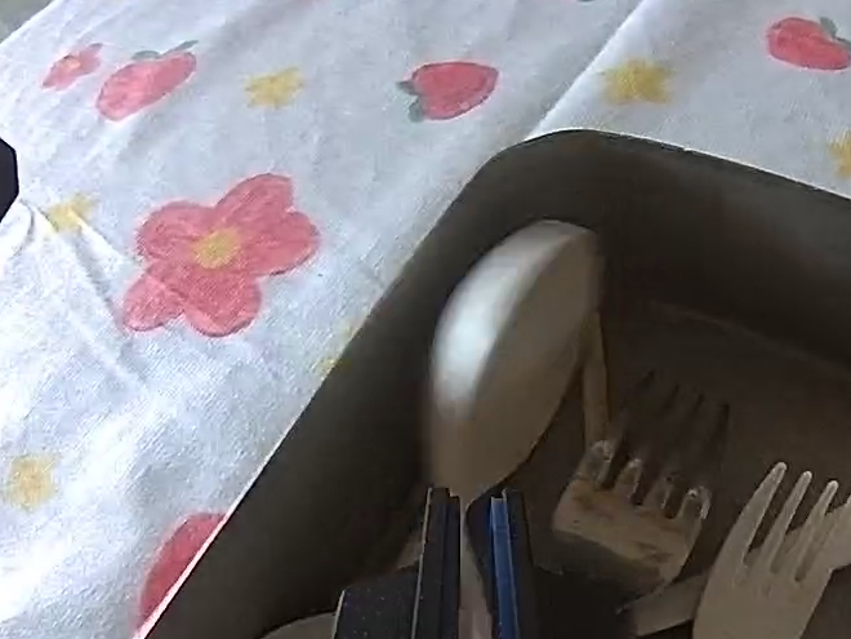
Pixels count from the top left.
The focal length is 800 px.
[request] A crop window starts centred on the image; to move it farther from the white plastic fork at column 766, row 589, should it slide left or right?
[reply] left
[request] After a quarter turn to the right, which edge would the white plastic fork at column 766, row 589 be closer to, the bottom or top?
[reply] bottom
[request] If someone looks at this photo as it is, which side, right or left, should they search for the metal fork at column 665, row 443?
[reply] right
